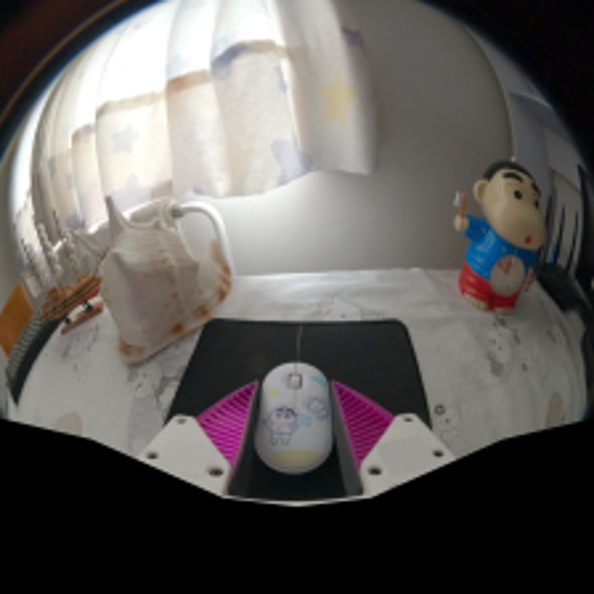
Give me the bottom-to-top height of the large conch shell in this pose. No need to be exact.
14 centimeters.
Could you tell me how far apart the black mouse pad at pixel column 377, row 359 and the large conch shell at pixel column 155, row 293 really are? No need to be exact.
25 centimeters.
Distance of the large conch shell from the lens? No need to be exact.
22 centimeters.
